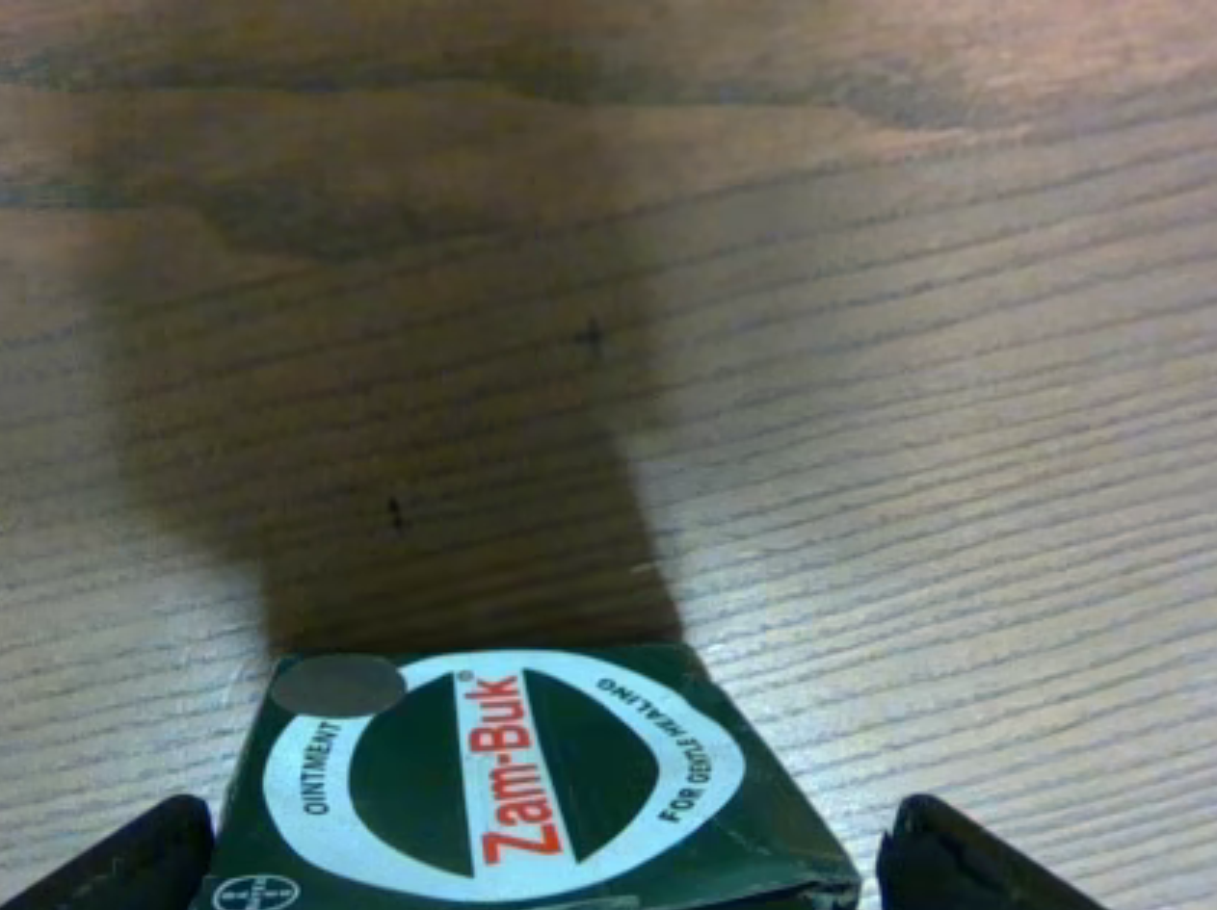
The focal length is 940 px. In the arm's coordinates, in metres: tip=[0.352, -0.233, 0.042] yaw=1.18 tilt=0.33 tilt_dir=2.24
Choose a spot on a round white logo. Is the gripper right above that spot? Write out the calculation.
Round white logo: pixel (524, 865)
Spot straight below the gripper: (532, 853)
Offset right in the picture: about -0.002 m
Offset up in the picture: about 0.002 m
Picture right, in the arm's axes = (cos(yaw), sin(yaw)) = (cos(1.18), sin(1.18)) = (0.381, 0.925)
Picture up, in the arm's axes = (-sin(yaw), cos(yaw)) = (-0.925, 0.381)
Move = offset right * picture right + offset up * picture up = -0.002 * (0.381, 0.925) + 0.002 * (-0.925, 0.381) = (-0.003, -0.001) m
Goal = tip + move = (0.352, -0.233) + (-0.003, -0.001) = (0.349, -0.234) m
Length of the move = sqrt((-0.003)^2 + (-0.001)^2) = 0.003 m
Lined up (within 0.02 m)? 0.003 < 0.02, so yes
